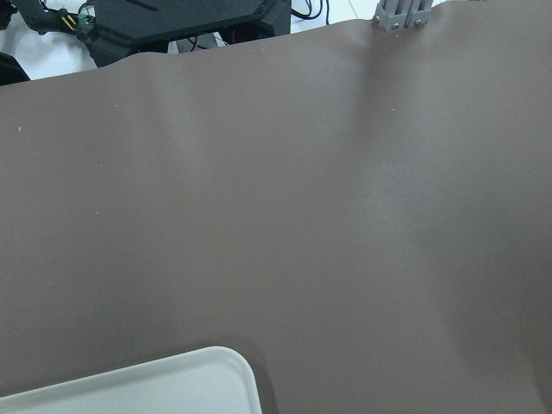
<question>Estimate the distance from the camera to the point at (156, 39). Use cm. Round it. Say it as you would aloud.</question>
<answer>fifty-four centimetres</answer>
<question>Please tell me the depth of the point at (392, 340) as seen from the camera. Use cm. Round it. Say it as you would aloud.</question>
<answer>thirty-six centimetres</answer>
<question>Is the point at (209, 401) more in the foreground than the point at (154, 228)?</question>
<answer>yep</answer>
